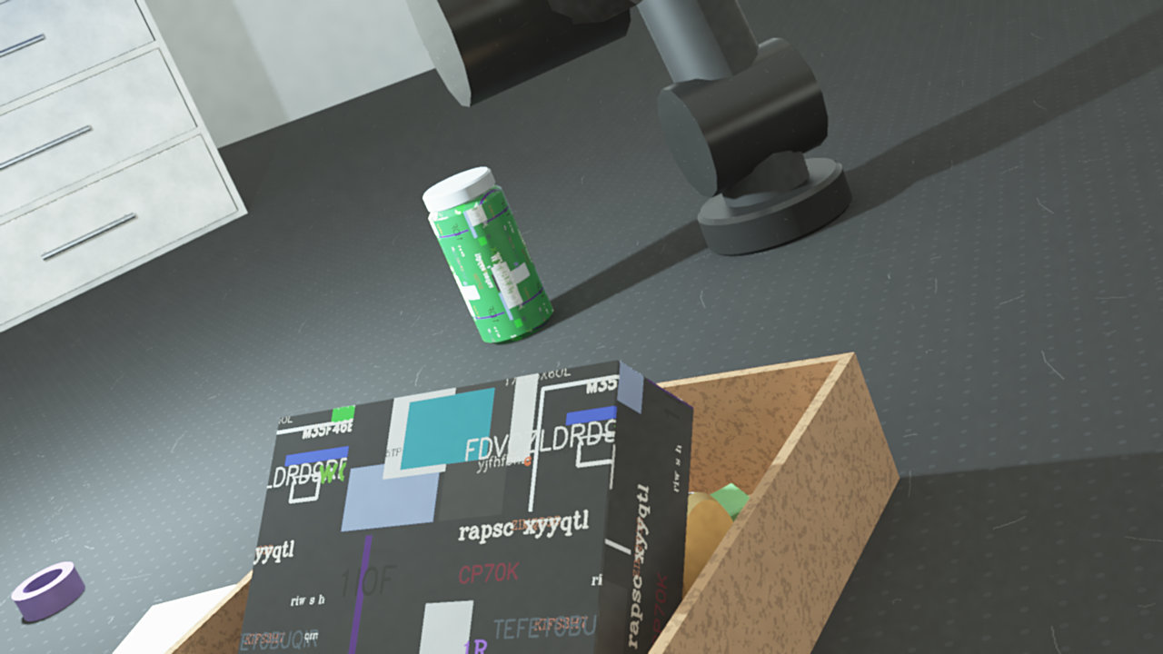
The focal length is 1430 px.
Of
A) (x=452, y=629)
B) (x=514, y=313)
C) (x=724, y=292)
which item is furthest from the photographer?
(x=514, y=313)

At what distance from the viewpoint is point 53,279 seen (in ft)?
7.789

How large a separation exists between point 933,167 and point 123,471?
2.550 feet

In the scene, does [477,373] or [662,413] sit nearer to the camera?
[662,413]

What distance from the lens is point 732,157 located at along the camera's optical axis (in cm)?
115.9

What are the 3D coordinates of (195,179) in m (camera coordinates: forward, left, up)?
(2.458, 0.663, 0.254)

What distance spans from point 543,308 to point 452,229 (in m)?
0.106

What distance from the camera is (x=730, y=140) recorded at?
3.780ft

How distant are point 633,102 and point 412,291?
64.7 centimetres

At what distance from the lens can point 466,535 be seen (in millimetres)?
629

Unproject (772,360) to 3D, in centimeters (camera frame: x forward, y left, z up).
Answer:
(96.1, -12.8, -2.2)

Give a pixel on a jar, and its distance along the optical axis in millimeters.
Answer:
(488, 256), 1190 millimeters

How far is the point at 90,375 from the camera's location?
1767 millimetres

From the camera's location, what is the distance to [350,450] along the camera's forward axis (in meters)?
0.693

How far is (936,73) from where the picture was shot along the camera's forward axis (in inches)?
59.64

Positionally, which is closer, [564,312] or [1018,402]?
[1018,402]

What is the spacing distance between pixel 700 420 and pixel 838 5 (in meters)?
1.479

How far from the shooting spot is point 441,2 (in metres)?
0.807
